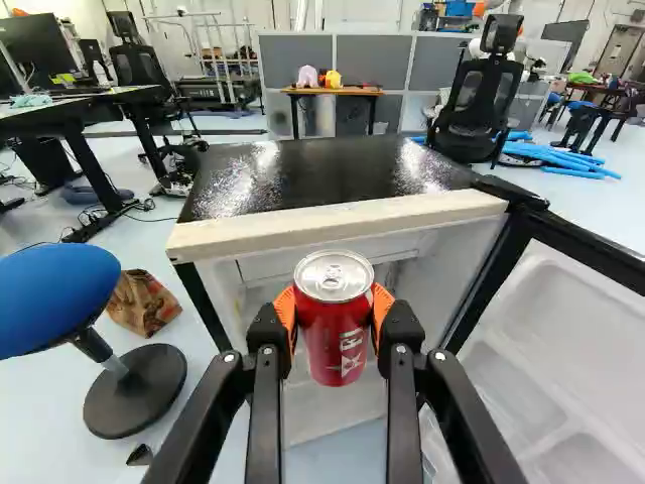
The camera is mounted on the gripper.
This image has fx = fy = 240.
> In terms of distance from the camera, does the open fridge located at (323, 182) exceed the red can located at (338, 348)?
yes
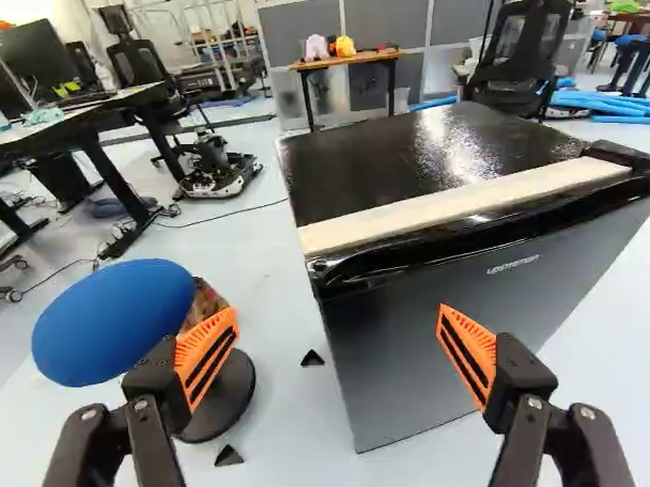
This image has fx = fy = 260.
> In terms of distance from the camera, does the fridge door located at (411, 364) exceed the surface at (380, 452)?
no
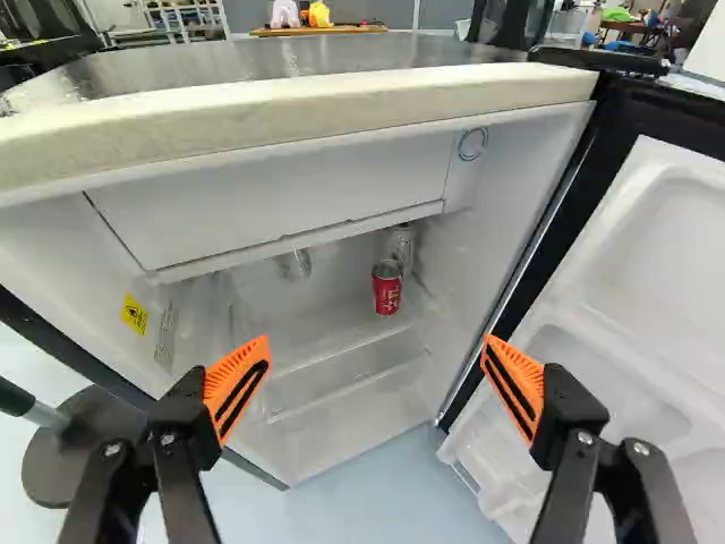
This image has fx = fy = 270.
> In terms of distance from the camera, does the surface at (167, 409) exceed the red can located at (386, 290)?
no
